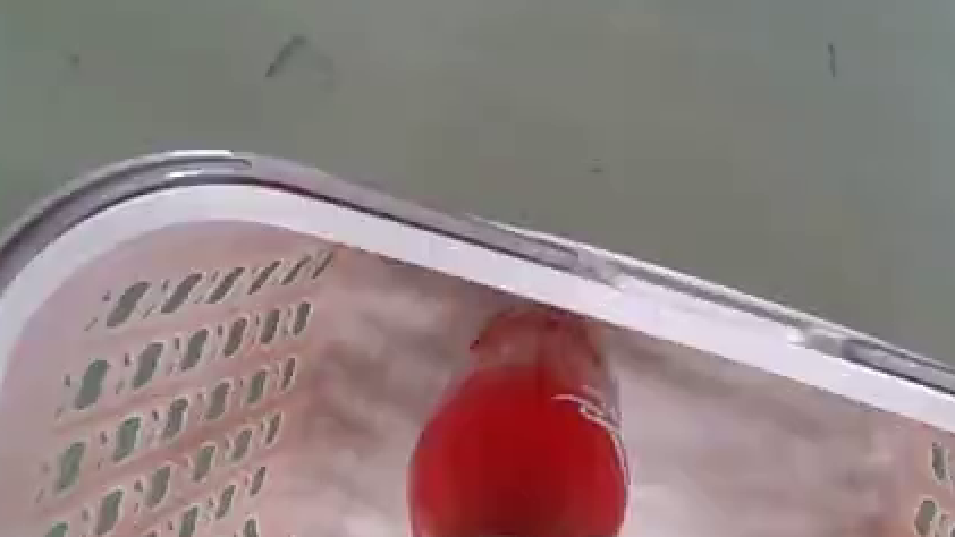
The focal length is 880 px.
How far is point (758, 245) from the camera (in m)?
0.334
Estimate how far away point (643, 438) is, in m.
0.347
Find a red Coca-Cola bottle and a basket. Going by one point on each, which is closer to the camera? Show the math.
Red Coca-Cola bottle: pixel (518, 470), depth ≈ 17.5 cm
Basket: pixel (191, 370), depth ≈ 26.2 cm
Compare the depths: 17.5 < 26.2
Closer to the camera: red Coca-Cola bottle
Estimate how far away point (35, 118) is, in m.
0.351
